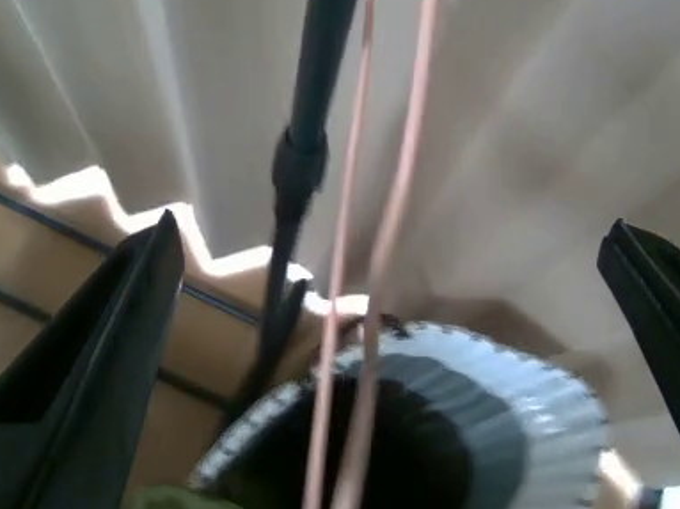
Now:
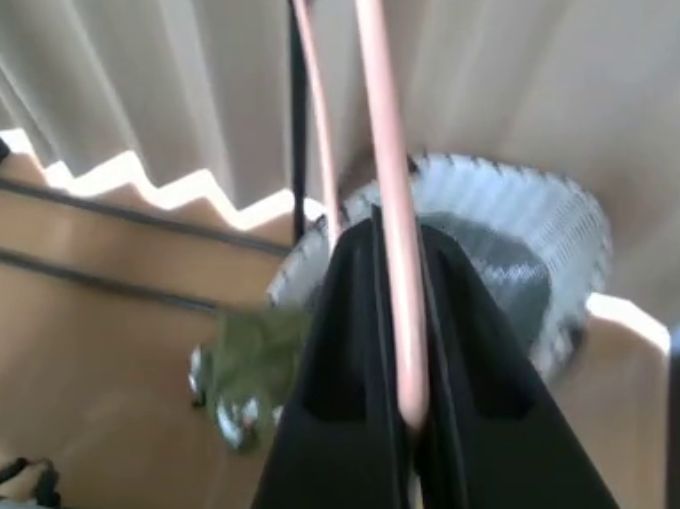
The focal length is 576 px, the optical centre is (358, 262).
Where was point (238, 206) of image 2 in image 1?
[213, 254]
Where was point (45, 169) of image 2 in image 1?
[3, 166]
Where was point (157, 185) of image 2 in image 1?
[126, 210]
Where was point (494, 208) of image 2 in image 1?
[486, 372]
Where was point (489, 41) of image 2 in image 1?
[521, 233]
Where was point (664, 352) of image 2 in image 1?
[629, 498]
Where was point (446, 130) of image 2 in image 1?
[456, 279]
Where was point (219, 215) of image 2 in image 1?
[192, 256]
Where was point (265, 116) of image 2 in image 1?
[253, 191]
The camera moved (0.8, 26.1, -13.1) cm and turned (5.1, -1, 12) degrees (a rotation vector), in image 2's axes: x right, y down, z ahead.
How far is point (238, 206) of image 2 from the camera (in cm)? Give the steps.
In image 1: (213, 254)
Lens distortion: small
With the camera's turn undone = (213, 254) rotated by (-5.1, 1, -12) degrees = (230, 334)
Parallax in y = 334 − 206 = 128 px
Pixels from centre = 334 − 262 = 72 px
Depth = (focal length × move down − pixels from centre × move ahead) ÷ parallax = (576 × 26.1 − 72 × (-13.1)) ÷ 128 = (15033.6 − (-943.2)) ÷ 128 = 15976.8 ÷ 128 = 124.8 cm
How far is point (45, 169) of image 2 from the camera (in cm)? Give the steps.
In image 1: (3, 166)
Lens distortion: small
With the camera's turn undone = (3, 166) rotated by (-5.1, 1, -12) degrees = (12, 292)
Parallax in y = 292 − 169 = 123 px
Pixels from centre = 292 − 262 = 30 px
Depth = (focal length × move down − pixels from centre × move ahead) ÷ parallax = (576 × 26.1 − 30 × (-13.1)) ÷ 123 = (15033.6 − (-393)) ÷ 123 = 15426.6 ÷ 123 = 125.4 cm
